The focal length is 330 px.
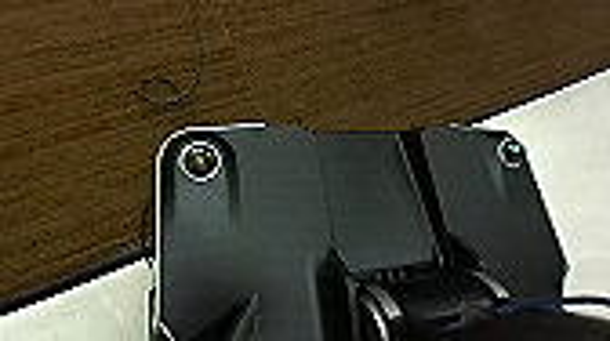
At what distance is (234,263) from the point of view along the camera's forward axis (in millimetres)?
413

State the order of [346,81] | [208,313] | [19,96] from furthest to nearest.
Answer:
[346,81] > [19,96] > [208,313]

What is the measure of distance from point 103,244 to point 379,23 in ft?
2.82

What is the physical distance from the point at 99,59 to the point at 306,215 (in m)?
0.59

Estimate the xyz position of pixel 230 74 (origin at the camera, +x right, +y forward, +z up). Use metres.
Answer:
(-0.168, 0.746, 0.218)

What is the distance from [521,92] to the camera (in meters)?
1.04

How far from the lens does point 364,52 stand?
906 mm

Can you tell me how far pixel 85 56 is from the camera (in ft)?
2.28

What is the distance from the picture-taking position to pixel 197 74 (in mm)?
726

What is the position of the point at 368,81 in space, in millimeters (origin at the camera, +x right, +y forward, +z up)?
(167, 865, 234)

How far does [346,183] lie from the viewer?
51.1 cm

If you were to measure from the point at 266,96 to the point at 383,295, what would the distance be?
55.4 cm

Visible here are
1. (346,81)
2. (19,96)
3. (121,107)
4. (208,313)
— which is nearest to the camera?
(208,313)

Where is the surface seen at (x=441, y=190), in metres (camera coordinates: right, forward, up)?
(0.220, 0.532, -0.032)

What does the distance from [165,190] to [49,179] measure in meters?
0.30

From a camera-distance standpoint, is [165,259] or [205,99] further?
[205,99]

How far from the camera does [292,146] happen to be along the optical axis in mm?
468

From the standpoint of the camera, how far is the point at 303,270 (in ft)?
1.40

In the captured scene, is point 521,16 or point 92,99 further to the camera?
point 521,16

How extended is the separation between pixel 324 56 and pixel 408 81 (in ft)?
0.76

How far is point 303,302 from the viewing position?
414 mm

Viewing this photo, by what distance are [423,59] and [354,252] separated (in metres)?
0.68
